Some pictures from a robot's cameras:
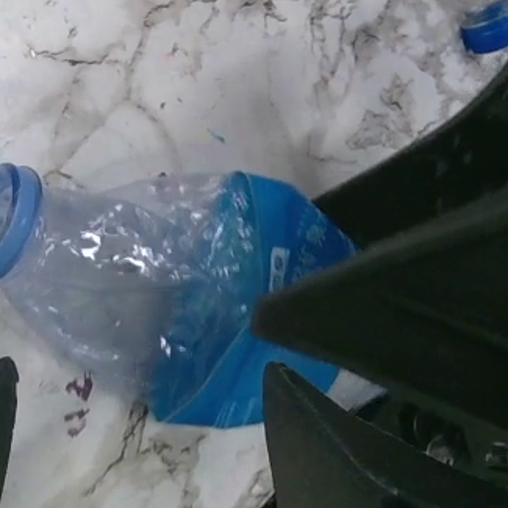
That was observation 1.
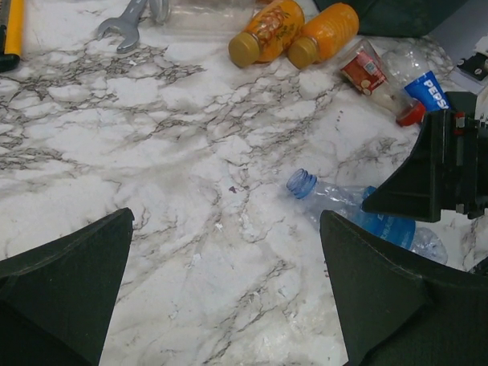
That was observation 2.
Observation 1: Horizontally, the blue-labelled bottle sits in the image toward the left.
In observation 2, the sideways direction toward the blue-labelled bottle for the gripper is right.
